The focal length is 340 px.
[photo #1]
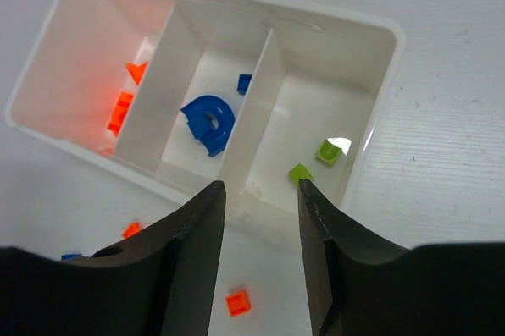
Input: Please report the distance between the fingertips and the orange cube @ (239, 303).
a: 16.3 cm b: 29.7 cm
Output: a
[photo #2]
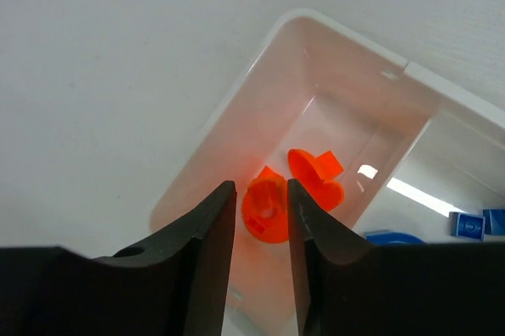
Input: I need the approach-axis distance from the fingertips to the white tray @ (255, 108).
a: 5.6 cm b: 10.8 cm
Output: a
